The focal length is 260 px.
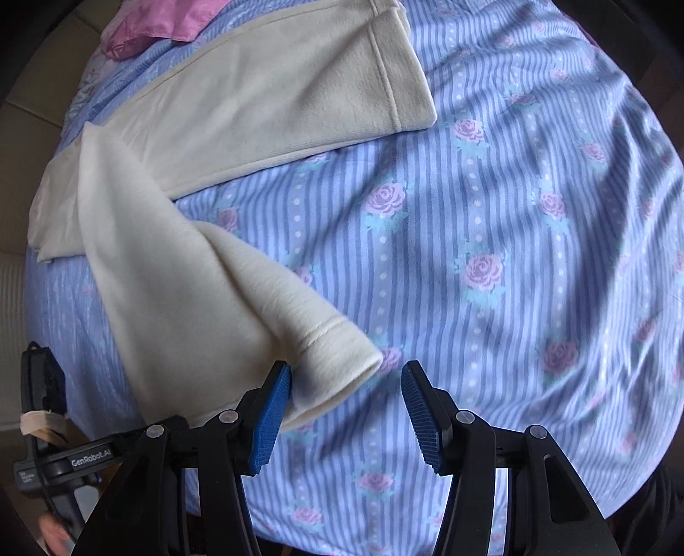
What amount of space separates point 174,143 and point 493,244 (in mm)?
264

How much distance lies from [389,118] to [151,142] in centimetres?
24.1

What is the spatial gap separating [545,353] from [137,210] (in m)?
0.288

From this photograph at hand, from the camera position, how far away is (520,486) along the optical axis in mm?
47

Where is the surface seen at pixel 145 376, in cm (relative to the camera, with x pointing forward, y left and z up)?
(16.4, 16.8, -7.0)

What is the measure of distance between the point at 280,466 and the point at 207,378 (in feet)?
0.256

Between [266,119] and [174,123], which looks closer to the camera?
[266,119]

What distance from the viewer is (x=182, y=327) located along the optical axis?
0.499 ft

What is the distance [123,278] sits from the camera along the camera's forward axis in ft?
0.545

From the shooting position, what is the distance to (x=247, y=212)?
15.0 centimetres

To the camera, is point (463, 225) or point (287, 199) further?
point (287, 199)

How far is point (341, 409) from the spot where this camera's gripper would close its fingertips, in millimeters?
30

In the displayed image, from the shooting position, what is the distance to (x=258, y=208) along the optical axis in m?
0.149

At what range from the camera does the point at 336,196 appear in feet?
0.455

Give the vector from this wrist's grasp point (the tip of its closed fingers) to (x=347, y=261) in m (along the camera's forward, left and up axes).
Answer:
(0.006, 0.000, 0.053)

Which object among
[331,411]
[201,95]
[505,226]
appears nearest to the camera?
[505,226]

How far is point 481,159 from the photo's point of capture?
12.1cm

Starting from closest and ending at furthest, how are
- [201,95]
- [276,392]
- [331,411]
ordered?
1. [276,392]
2. [331,411]
3. [201,95]

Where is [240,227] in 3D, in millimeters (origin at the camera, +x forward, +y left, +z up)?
(151, 66, 41)

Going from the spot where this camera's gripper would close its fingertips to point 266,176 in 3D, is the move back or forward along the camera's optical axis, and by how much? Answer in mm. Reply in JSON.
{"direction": "forward", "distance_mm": 21}

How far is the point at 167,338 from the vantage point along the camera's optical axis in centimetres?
15.7

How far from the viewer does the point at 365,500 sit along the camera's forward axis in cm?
13.4

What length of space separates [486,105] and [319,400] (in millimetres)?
194

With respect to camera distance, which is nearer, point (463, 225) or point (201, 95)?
point (463, 225)

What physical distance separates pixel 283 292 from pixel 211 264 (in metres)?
0.058

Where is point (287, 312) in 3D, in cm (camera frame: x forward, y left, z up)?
(11.0, 2.5, -0.8)

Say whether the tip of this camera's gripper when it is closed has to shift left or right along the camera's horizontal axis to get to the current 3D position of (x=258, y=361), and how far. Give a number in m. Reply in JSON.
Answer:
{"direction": "left", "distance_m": 0.050}
